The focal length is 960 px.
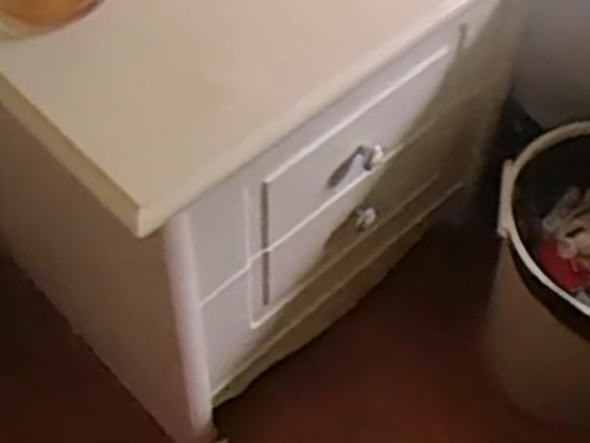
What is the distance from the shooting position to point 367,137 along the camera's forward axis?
909 millimetres

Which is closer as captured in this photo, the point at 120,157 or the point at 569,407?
the point at 120,157

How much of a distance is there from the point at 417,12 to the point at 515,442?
495mm

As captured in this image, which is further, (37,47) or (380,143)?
(380,143)

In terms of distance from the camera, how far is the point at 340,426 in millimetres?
1111

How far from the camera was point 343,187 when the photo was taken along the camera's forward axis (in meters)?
0.94

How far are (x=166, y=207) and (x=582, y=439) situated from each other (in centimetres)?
62.5

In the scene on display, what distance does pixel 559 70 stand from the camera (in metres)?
0.94

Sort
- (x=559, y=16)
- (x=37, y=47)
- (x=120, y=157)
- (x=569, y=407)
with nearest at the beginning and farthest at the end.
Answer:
(x=120, y=157) < (x=37, y=47) < (x=559, y=16) < (x=569, y=407)

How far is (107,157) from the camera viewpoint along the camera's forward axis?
2.230 feet

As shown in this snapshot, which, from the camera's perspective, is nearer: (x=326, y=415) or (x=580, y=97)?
(x=580, y=97)

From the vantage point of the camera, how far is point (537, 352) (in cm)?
111.9

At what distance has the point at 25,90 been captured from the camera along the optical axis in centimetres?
71.5

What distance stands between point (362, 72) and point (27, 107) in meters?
0.25

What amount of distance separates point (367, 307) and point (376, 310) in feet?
0.04

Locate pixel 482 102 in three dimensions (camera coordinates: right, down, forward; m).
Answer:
(0.204, -0.129, 1.032)

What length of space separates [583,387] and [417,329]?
199 millimetres

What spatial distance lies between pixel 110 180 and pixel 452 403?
1.916ft

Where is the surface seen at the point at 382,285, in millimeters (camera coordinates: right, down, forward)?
(103, 75, 1144)

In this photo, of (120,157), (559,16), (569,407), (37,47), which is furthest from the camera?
(569,407)

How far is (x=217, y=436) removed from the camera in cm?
110.2

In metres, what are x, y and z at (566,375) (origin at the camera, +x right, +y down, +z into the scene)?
(0.311, 0.176, 1.104)

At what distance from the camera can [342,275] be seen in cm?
107.9
